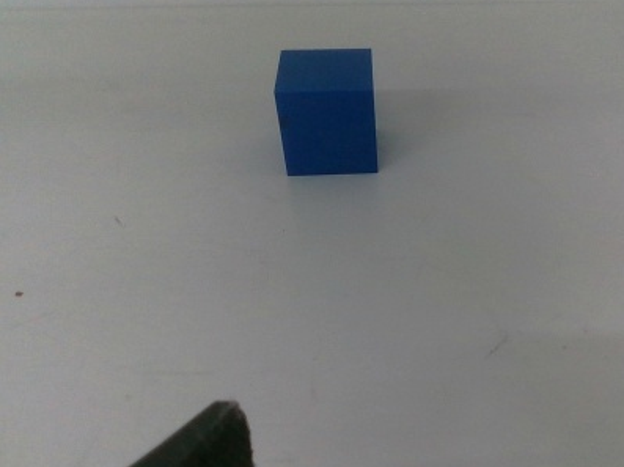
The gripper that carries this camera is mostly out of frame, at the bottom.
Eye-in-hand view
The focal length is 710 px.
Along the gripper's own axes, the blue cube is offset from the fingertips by 6 cm left, 2 cm up and 27 cm forward.
